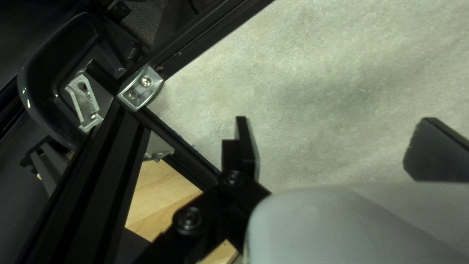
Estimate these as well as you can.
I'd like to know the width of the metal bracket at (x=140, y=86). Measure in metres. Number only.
0.023
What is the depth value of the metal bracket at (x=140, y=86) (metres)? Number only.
0.226
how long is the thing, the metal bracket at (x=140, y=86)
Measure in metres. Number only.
0.035
